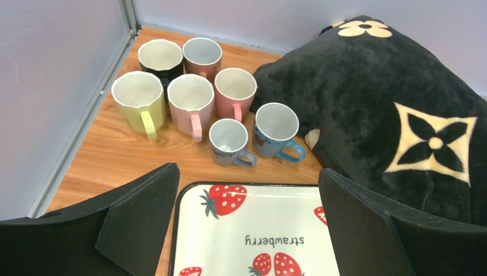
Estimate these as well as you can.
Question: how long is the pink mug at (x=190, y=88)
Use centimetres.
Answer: About 11.5 centimetres

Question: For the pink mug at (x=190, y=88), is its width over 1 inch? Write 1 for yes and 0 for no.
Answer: 1

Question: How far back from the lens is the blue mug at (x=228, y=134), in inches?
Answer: About 18.0 inches

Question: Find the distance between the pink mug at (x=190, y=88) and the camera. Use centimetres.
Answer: About 46.5 centimetres

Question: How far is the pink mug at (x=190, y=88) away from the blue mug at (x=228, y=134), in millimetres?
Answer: About 113 millimetres

